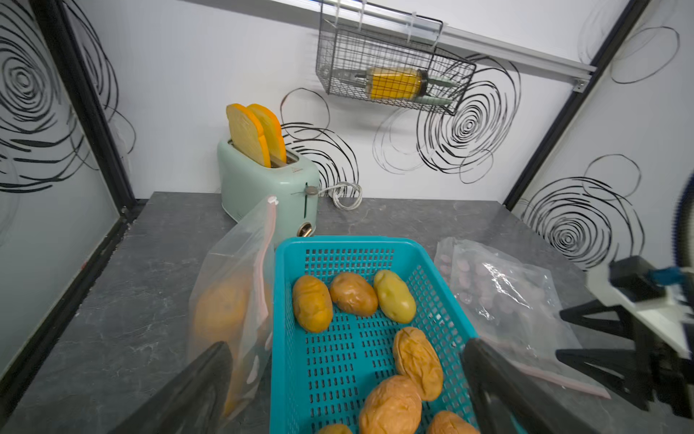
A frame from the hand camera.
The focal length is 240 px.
(1) Which direction should the gripper move sideways to give the yellow-orange potato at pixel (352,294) a wide berth?
Solution: left
(2) So if the teal basket at pixel (329,366) were to go to where the yellow-orange potato at pixel (352,294) is, what's that move in the camera's left/right, up/down and forward/back? Round it.
Solution: 4 cm right, 9 cm up, 4 cm forward
